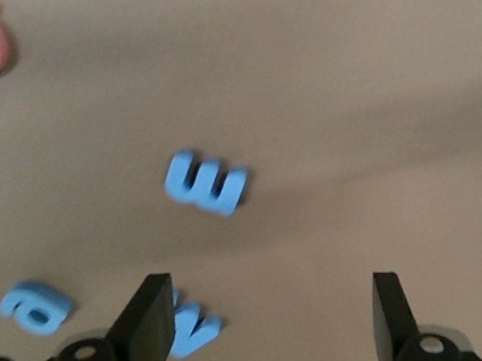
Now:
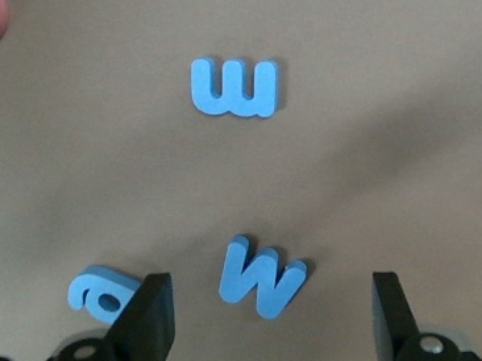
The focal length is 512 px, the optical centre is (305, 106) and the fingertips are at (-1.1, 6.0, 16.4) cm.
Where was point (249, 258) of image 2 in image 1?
[176, 308]
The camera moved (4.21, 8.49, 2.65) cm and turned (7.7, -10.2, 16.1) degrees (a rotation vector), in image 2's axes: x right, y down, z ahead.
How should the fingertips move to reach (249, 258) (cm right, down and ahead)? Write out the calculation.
Match in image 1: (176, 308)
Lens distortion: small
Corrected for the turn = (176, 308) rotated by (-7.7, 10.2, -16.1) degrees = (336, 404)
Disparity in y = 404 - 258 = 146 px
Pixels from centre = 404 - 106 = 298 px
Depth = (focal length × move down - pixels from centre × move ahead) / disparity = (512 × 8.49 - 298 × 2.65) / 146 = (4346.88 - 789.7) / 146 = 3557.18 / 146 = 24.4 cm
Right of the camera = (x - centre x) × depth / focal length = (249 - 305) × 24.4 / 512 = -2.7 cm
Down from the camera = (y - centre y) × depth / focal length = (258 - 106) × 24.4 / 512 = 7.2 cm
From the fingertips = (right, down, depth) - fingertips = (-2.7, 7.2, 24.4) - (-1.1, 6.0, 16.4) = (-1.6, 1.2, 8.0) cm
If I closed now, would that point be between the fingertips? no
